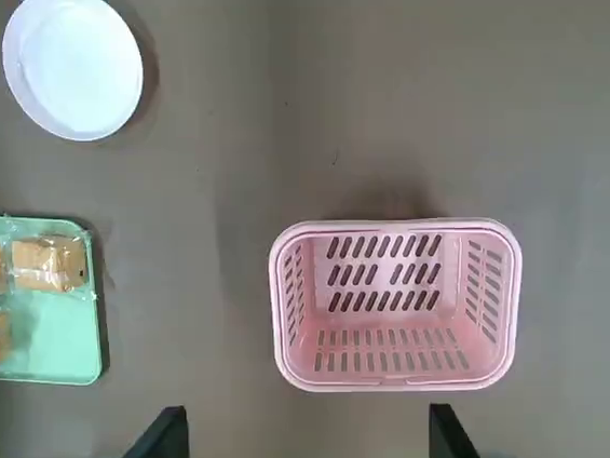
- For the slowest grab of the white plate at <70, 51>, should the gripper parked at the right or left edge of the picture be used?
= right
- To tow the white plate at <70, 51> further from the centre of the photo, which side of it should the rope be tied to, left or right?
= left
